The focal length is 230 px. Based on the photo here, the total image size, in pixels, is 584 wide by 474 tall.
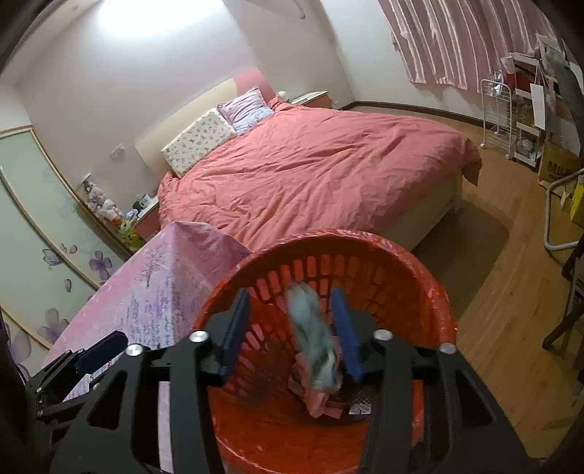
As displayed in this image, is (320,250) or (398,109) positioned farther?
(398,109)

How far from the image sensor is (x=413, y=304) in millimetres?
174

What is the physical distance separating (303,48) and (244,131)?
4.477 ft

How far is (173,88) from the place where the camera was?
5.288ft

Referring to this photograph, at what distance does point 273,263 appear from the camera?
0.280 metres

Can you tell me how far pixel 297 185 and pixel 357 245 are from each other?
2.071 ft

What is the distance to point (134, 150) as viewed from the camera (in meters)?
1.708

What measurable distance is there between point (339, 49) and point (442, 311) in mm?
3075

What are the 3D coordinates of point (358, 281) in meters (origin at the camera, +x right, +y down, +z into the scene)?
(0.083, 0.054, 0.268)

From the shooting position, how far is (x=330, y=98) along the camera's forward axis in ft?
6.641

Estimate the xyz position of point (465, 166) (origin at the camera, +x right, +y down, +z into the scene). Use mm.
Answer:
(792, -326, 769)

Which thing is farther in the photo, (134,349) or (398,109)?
(398,109)

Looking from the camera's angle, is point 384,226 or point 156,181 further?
point 156,181

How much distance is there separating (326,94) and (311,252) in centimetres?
232.6

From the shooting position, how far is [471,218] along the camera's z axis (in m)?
0.873

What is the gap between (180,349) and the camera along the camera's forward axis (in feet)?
0.221

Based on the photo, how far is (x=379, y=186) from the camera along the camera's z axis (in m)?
0.625

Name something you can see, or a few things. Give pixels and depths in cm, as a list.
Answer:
- basket (431, 288): 14.3 cm
